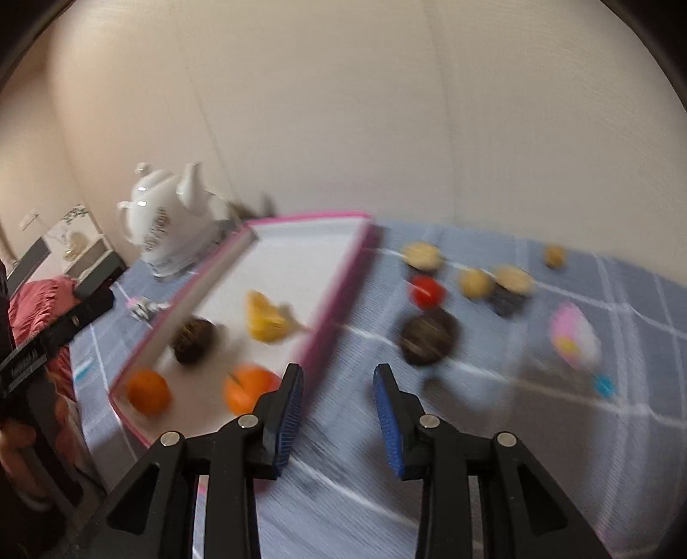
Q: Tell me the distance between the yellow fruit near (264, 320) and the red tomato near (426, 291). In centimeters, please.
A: 12.7cm
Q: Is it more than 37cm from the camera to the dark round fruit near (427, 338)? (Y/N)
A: N
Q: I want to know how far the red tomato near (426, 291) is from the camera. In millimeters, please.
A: 194mm
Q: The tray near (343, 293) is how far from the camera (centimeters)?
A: 23.3cm
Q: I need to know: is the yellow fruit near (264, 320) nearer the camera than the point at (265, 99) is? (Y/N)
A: Y
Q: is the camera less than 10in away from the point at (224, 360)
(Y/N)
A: Y
